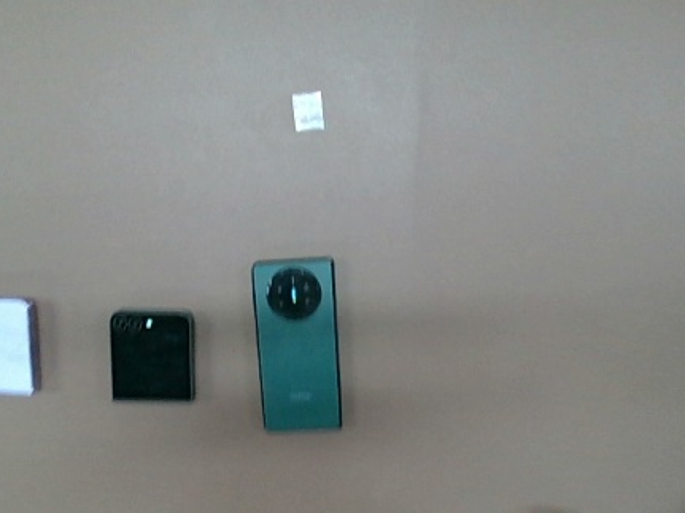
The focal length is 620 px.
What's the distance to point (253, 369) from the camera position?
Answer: Roughly 0.551 metres.
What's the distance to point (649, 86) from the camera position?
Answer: Roughly 0.548 metres.
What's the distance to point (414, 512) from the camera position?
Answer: Roughly 0.574 metres.
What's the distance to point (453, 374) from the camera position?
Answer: Roughly 0.563 metres.
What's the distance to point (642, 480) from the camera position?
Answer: Roughly 0.585 metres.
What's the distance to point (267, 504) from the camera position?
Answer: Roughly 0.564 metres.
